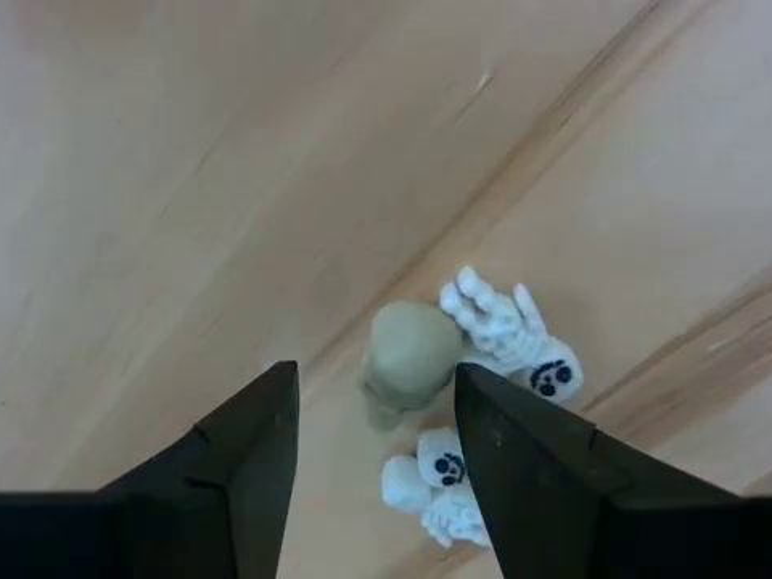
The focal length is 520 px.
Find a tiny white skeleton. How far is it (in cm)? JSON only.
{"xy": [499, 320], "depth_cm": 10.9}
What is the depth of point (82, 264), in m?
0.13
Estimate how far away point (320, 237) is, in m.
0.12
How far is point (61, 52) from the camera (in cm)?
10.9
